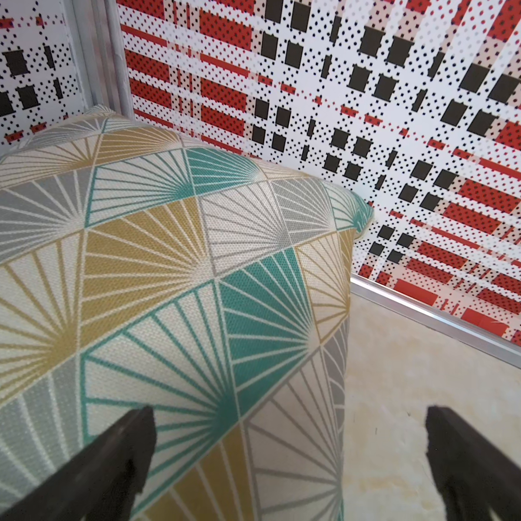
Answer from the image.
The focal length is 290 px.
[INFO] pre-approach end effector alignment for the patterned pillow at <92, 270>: left: 10.7 centimeters and up: 1.0 centimeters
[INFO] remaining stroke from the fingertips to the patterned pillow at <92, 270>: 7.8 centimeters
